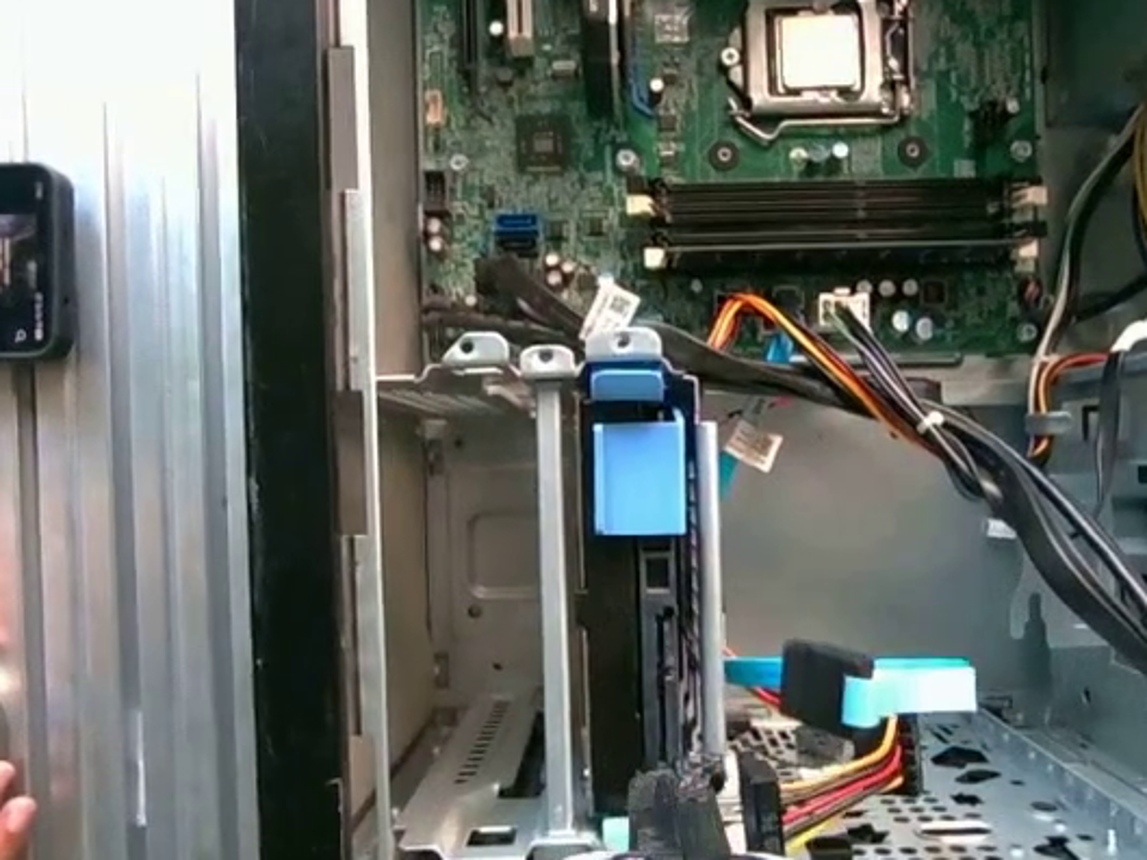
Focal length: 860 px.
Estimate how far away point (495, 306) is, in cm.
31.8
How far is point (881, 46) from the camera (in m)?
0.334
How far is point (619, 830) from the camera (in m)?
0.194
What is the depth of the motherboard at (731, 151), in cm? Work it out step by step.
Physical size ≈ 24.1 cm
Endpoints: (423, 151), (1035, 151)
Apparent size = 1035 − 423 = 612 px
Depth = focal length × physical size / apparent size = 860 × 24.1 / 612 = 33.9 cm
